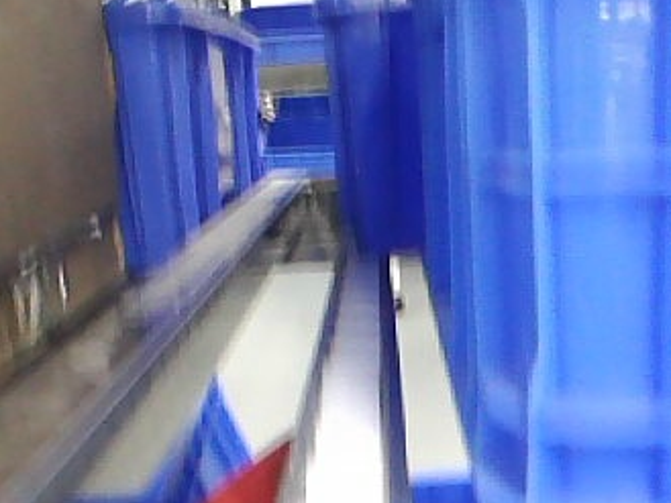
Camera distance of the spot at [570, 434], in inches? 8.8 in
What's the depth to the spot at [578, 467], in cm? 23.0 cm
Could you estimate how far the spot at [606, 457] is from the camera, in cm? 22.9 cm
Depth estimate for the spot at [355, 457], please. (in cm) 32.8 cm
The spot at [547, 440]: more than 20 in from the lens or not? No
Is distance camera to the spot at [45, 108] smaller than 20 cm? No
